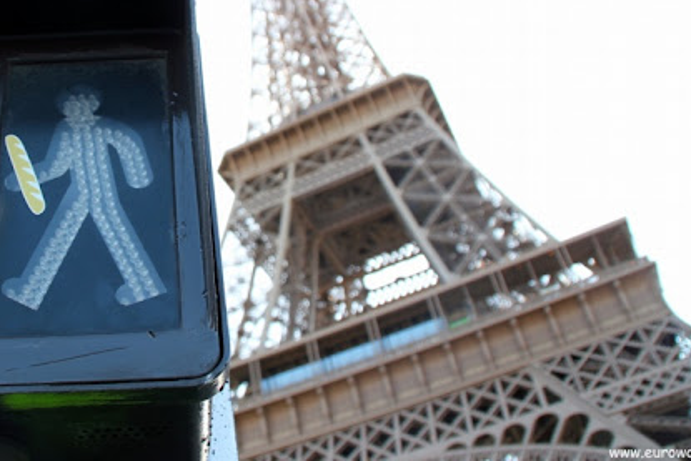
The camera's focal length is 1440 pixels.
- Which object lies further away from the lens, pixel (64, 351) or pixel (52, 55)?
- Pixel (52, 55)
- Does the camera see pixel (145, 125) from a shorter distance than pixel (20, 337)?
- No
- Estimate the distance between the camera and the white walking pedestrian figure at (89, 198).
- 1080 mm
- How far is it from the white walking pedestrian figure at (89, 198) over to pixel (64, 351)?
- 159 mm
- Q: distance between pixel (20, 337) and pixel (52, 55)?
- 325 mm
